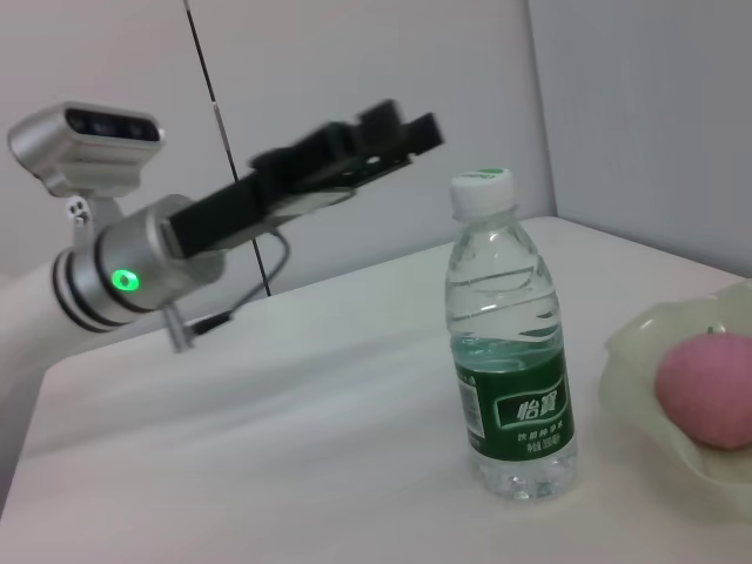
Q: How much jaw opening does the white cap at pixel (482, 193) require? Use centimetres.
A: 3.1
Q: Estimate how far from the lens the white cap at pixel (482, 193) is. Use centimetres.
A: 34.1
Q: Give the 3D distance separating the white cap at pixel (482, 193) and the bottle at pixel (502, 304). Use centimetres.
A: 5.7
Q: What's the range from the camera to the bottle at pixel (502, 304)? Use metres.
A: 0.354
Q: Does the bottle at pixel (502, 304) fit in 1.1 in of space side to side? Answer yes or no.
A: No.
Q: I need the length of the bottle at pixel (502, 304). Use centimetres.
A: 18.0
